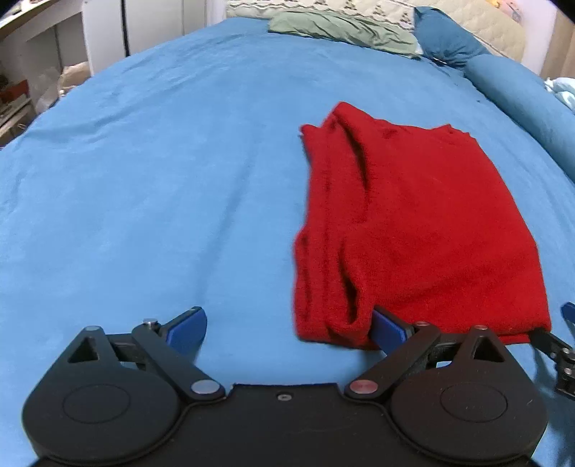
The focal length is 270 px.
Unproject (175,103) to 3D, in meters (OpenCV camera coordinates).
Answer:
(-0.157, -0.207, 0.310)

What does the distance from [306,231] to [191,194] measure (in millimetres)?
96

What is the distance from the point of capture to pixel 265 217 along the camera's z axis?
0.629ft

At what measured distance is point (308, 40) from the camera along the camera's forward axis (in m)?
0.774

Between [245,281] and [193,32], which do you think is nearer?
[245,281]

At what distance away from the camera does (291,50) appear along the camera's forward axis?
60.2cm

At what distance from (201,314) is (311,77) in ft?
1.578

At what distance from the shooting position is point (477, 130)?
0.417 metres

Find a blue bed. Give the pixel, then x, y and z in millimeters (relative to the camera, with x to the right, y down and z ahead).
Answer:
[151, 200], at (-108, -40, 191)

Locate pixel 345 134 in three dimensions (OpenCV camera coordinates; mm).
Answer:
(59, -117, 247)

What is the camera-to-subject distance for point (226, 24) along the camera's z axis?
0.875 meters

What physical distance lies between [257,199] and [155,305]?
0.357 feet

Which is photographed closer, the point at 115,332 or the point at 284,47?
the point at 115,332

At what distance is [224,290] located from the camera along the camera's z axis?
15.3cm

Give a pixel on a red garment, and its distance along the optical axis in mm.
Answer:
(413, 223), 171 mm

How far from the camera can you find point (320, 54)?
2.004ft

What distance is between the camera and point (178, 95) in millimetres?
330

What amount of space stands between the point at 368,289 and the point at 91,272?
0.179 metres

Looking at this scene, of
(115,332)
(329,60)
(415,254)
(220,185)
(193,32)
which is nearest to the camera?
(115,332)
